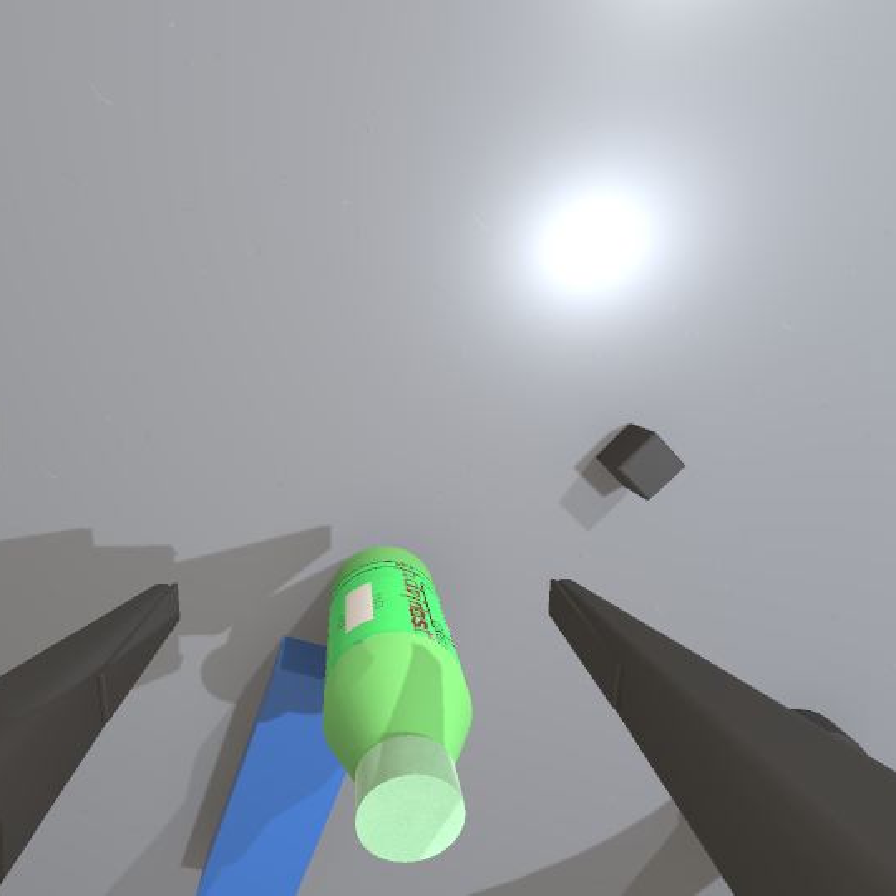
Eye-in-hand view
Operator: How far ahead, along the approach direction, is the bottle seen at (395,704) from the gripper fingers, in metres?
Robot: About 0.017 m.
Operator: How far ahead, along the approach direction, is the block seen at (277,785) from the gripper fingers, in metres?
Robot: About 0.091 m.
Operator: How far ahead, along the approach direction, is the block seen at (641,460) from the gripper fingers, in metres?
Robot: About 0.091 m.
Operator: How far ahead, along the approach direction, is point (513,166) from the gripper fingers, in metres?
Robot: About 0.105 m.
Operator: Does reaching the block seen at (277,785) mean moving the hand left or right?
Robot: Left.
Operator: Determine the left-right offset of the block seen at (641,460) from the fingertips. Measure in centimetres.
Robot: 11.9 cm to the right.
